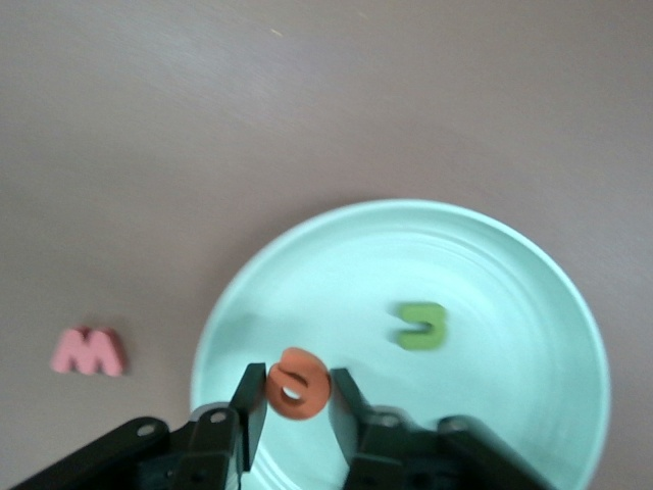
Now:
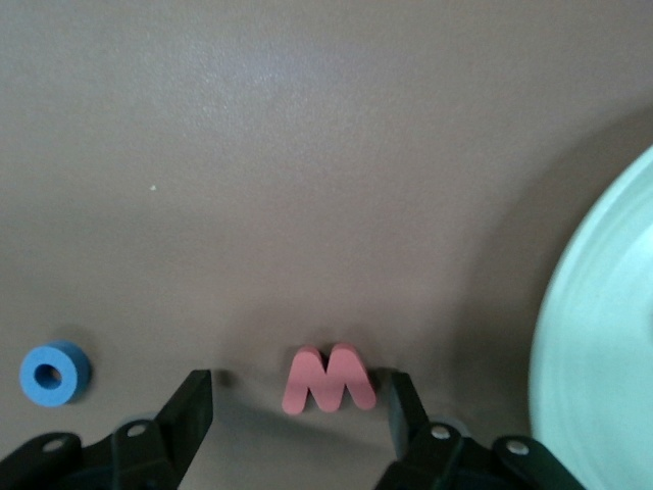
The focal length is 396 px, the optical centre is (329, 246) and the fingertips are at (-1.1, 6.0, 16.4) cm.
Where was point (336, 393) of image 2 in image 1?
[90, 362]
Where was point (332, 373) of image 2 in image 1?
[90, 348]
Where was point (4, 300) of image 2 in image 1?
out of view
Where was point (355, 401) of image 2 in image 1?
[102, 370]
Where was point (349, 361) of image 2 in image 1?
[102, 342]
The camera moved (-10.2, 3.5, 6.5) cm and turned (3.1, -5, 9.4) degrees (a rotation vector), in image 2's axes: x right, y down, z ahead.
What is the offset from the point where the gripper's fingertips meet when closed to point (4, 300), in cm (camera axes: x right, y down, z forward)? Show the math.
Match in image 1: out of view, so can't triangulate
Depth ≈ 16.4 cm
Right of the camera ≈ -13.6 cm
Down from the camera ≈ 2.3 cm
Offset = (right, down, depth) − fingertips = (-13.6, 2.3, 16.4) − (-1.1, 6.0, 16.4) = (-12.5, -3.7, 0.0) cm
Between the fingers? no
